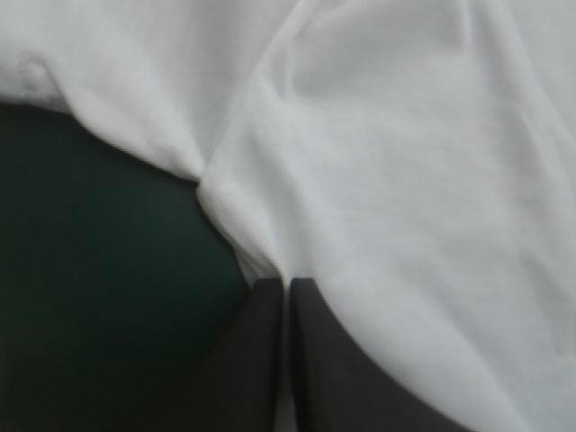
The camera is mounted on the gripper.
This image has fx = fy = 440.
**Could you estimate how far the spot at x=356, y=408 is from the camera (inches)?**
2.5 in

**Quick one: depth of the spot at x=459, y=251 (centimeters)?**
14.0 cm

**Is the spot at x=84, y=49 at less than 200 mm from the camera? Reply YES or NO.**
YES

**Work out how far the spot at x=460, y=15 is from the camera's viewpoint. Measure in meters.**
0.150 m

